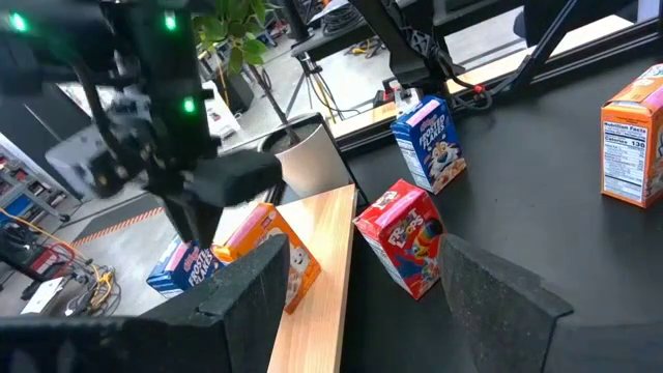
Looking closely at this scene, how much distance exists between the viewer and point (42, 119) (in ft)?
14.331

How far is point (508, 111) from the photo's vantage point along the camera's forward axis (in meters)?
0.568

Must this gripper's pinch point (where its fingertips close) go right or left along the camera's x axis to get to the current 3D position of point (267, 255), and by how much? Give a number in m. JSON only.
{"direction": "left", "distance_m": 0.027}

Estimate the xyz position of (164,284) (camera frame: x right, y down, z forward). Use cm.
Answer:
(-18.8, 10.4, 36.7)

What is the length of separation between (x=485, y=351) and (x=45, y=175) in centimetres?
568.8

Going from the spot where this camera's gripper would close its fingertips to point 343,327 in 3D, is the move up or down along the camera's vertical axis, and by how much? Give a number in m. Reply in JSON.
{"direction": "down", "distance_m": 0.133}

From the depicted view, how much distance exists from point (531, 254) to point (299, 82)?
11.895ft

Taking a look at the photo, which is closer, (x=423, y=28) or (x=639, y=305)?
(x=639, y=305)

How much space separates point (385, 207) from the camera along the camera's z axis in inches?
13.59

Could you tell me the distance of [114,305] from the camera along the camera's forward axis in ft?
7.861

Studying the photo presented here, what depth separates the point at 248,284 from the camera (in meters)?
0.070

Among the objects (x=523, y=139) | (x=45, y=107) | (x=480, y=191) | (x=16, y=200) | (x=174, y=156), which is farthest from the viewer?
(x=45, y=107)

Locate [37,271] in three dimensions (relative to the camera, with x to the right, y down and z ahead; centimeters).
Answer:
(-260.8, 72.4, 291.7)

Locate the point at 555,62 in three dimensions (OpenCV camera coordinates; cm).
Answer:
(38.5, -22.1, 57.8)

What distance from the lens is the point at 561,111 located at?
0.509 m

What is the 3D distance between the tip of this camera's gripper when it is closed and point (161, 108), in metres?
0.207

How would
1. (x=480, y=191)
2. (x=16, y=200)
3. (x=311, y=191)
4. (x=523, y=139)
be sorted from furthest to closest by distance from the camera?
(x=16, y=200) → (x=311, y=191) → (x=523, y=139) → (x=480, y=191)

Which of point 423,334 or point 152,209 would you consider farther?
point 152,209

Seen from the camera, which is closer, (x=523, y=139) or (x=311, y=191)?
(x=523, y=139)

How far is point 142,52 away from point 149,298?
8.023ft

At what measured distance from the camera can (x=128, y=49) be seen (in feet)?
0.749

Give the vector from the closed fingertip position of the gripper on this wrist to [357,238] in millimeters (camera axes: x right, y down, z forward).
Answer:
(25, 56, 402)

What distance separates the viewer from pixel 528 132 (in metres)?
0.510

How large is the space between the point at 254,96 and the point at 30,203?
2.956 metres

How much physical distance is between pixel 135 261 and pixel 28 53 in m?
3.022

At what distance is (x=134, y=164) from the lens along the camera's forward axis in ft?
0.749

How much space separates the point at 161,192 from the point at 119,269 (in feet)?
10.033
